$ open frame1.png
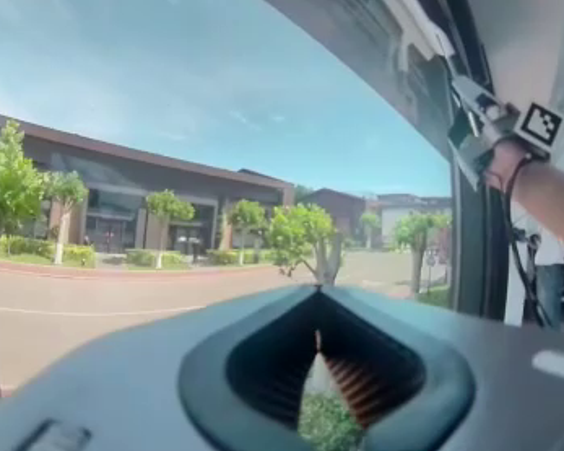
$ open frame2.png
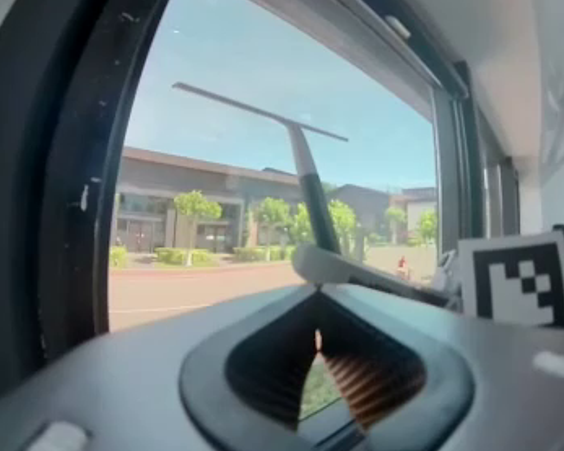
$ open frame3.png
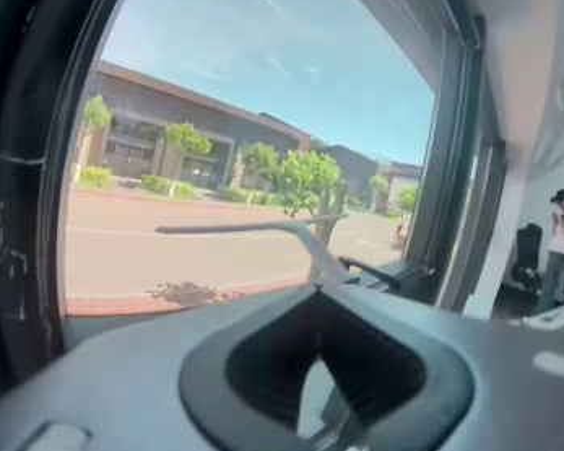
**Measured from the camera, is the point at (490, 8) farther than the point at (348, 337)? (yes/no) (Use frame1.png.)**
yes

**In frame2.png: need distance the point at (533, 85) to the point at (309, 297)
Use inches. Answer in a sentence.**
They're about 45.1 in apart.

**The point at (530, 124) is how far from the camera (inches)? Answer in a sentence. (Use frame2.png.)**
That's 33.0 in.

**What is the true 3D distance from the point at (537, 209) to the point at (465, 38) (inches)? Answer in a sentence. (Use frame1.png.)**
I'd say 14.2 in.

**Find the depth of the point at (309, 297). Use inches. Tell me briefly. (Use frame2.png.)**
Depth: 4.1 in.

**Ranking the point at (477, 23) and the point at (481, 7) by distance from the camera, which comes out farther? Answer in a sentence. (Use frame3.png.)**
The point at (477, 23) is farther.

